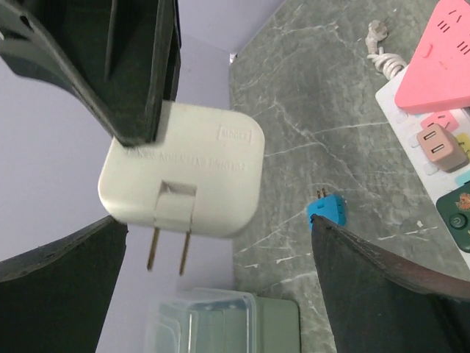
Operator: Relative to the blue two-pin plug near (327, 206), is the gripper on the right? True or false?
Robot: False
Operator: If the goal is clearance from the white adapter near (179, 184), is the correct sideways move for the gripper right or left?
Robot: Right
Operator: Which horizontal side of the brown USB adapter near (446, 154) does the robot's hand occupy in the photo?
Robot: Left
Operator: camera-relative depth of the blue two-pin plug near (327, 206) versus the white adapter near (179, 184): farther or closer?
Robot: Farther
Operator: If the brown USB adapter near (446, 154) were pushed to the white adapter near (179, 184), would it move closer to the viewer or farther from the viewer?
Robot: Closer
